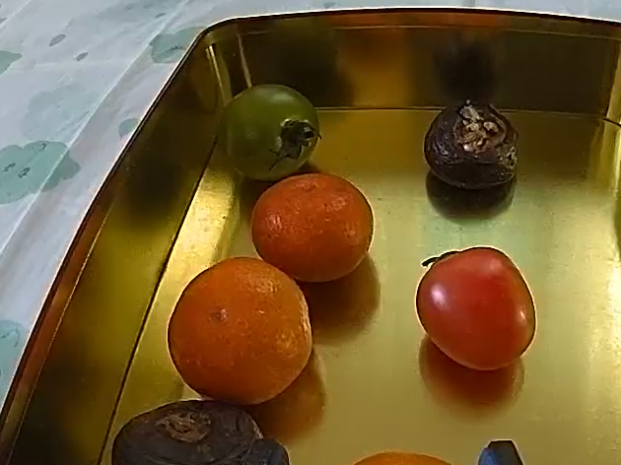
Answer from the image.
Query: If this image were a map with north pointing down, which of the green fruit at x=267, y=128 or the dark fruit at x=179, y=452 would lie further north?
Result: the dark fruit
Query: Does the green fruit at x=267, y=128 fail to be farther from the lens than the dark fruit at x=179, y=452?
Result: no
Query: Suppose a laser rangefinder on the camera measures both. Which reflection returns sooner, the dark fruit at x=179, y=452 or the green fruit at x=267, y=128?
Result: the dark fruit
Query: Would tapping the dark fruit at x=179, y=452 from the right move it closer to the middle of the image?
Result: no
